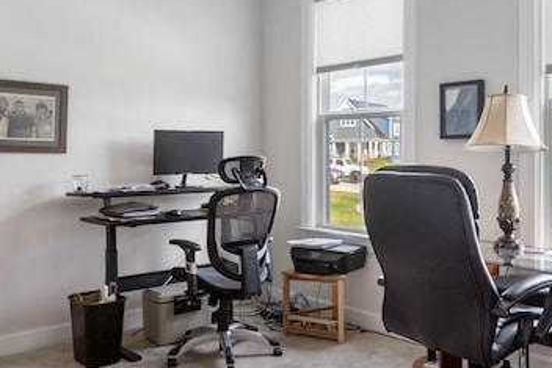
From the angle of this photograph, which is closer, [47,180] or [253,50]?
[47,180]

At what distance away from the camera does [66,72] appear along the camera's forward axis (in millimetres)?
3950

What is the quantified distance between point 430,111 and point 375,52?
0.70 m

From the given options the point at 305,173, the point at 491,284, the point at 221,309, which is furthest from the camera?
the point at 305,173

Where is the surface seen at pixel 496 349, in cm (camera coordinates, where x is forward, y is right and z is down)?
(202, 81, 61)

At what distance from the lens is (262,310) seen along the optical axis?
14.7 feet

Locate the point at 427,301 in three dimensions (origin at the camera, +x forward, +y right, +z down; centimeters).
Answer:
(215, 58, 45)

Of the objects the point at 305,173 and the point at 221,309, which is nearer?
the point at 221,309

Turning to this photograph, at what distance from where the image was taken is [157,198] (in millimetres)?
4361

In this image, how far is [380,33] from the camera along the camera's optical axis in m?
4.03

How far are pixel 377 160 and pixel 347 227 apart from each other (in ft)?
1.94

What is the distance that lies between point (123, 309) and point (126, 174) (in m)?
1.09

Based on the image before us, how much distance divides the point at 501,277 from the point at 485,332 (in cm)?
91

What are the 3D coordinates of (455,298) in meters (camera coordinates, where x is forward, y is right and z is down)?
(2.04, 0.66, 0.42)

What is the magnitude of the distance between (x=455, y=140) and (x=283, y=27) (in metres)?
1.94

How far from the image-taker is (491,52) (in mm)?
3276

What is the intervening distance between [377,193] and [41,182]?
253 centimetres

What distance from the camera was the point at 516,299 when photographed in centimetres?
195

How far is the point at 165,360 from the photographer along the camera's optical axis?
3.49 meters

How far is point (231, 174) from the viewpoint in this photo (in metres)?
3.48

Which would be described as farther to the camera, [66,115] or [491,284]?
[66,115]

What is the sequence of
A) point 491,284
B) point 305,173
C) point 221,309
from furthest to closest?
point 305,173 > point 221,309 > point 491,284

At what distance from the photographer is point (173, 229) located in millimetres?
4456
